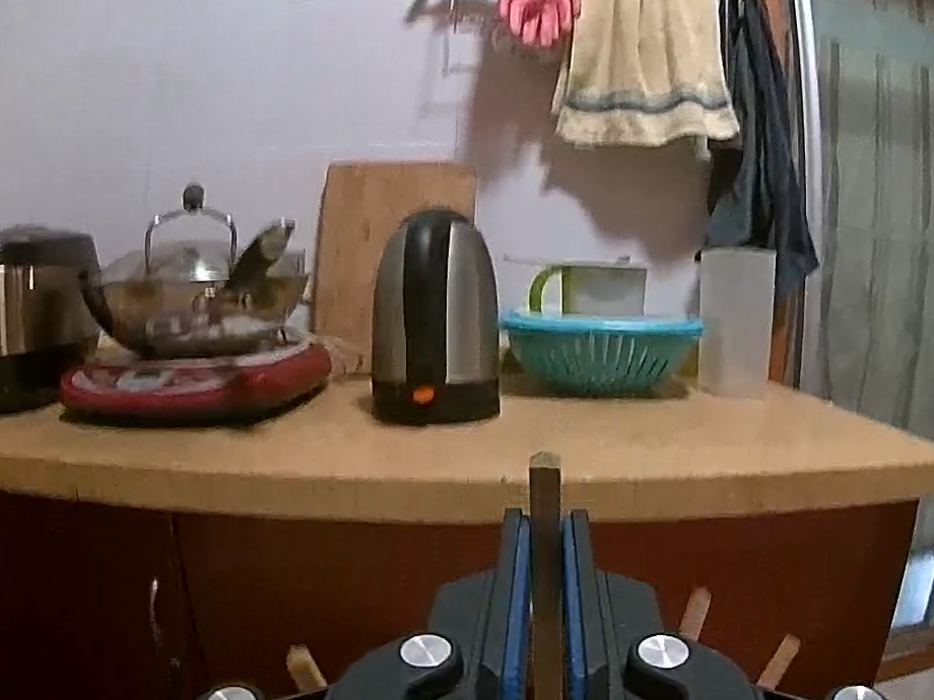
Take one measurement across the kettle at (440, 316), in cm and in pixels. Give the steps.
Real size ≈ 13.8 cm
Endpoints: (374, 316), (497, 316)
Apparent size = 497 - 374 = 123 px
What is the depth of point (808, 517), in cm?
54.5
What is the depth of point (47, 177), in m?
0.911
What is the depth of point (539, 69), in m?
1.002
